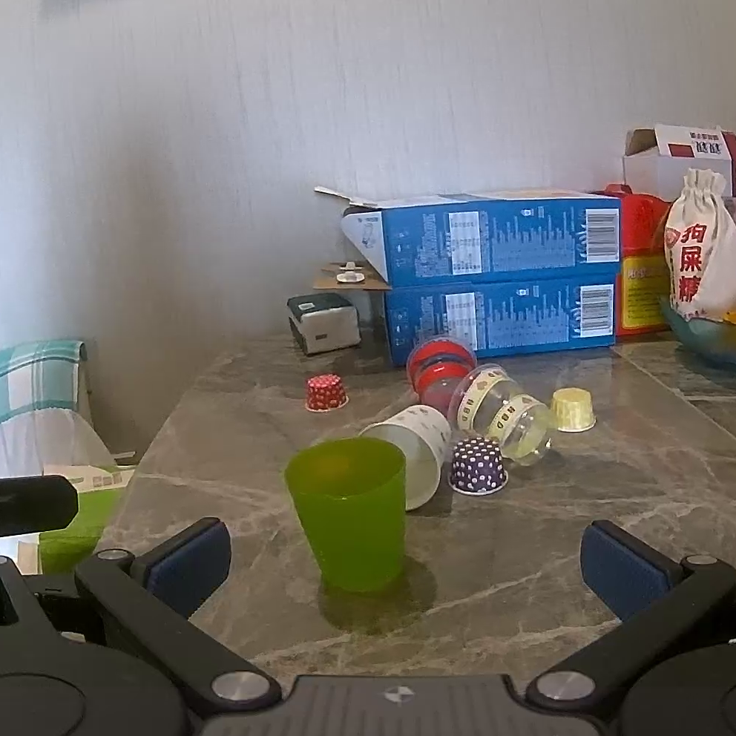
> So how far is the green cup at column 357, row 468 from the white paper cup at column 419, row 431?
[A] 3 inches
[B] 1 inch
[A] 3 inches
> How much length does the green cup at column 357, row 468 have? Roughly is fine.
4 inches
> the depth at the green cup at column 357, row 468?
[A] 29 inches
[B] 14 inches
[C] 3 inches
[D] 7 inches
[B] 14 inches
